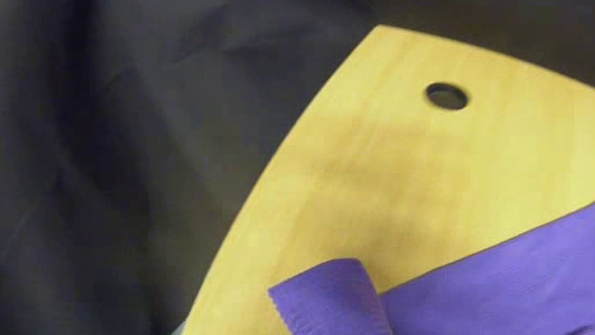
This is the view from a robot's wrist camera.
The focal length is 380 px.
- What's the camera's distance to the spot at <130, 292> (mm)?
- 730 millimeters
- Work out how far the wooden table at <386, 187> is from the camera's viewpoint. Use mm.
- 357 millimeters
- Estimate the camera's range to the spot at <386, 167>. Use mm.
- 374 millimeters
